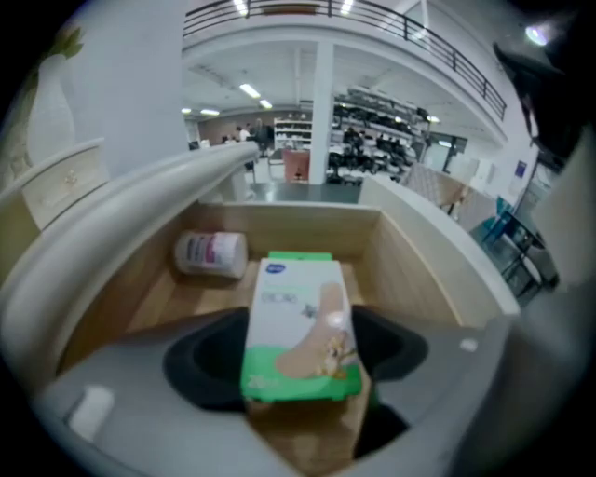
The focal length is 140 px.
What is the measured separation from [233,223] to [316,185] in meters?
2.38

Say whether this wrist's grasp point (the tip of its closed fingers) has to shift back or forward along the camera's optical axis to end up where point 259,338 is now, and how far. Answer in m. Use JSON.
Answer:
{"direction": "back", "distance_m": 0.037}

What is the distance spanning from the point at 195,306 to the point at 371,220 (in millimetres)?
223

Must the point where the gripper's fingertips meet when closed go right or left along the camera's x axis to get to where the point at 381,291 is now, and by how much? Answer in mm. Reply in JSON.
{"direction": "right", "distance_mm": 84}

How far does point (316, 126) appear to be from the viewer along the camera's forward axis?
1.76 meters

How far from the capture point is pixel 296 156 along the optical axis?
221.3 cm

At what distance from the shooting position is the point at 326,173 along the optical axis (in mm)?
2302

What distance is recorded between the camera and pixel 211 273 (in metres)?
0.13

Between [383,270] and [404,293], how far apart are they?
3.9 centimetres

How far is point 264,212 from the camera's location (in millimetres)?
151

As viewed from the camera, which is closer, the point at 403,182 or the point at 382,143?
the point at 403,182

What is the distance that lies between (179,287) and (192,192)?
13.2 centimetres

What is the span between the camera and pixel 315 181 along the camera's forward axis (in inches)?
90.30

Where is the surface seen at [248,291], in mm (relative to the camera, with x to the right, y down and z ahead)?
(-56, 58, 146)

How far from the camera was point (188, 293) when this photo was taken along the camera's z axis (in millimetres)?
134

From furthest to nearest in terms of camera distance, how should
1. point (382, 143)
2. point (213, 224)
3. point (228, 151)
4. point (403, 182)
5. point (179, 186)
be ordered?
point (382, 143), point (403, 182), point (213, 224), point (228, 151), point (179, 186)

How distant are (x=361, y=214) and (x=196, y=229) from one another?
7.96 inches

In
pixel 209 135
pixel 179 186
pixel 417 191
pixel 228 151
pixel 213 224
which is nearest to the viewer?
pixel 179 186

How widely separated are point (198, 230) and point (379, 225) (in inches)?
8.62

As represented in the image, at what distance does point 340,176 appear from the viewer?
2353 millimetres

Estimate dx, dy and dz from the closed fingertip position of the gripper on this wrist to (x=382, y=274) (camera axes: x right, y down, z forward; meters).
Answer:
(0.085, -0.014, 0.029)

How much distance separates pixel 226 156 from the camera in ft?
0.39

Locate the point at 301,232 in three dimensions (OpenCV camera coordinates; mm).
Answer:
(4, -8, 165)

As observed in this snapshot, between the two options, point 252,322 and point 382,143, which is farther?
point 382,143

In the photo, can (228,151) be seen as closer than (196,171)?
No

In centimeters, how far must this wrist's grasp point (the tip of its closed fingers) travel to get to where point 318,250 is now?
8.2

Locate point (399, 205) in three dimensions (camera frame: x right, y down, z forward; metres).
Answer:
(0.103, -0.034, 0.121)
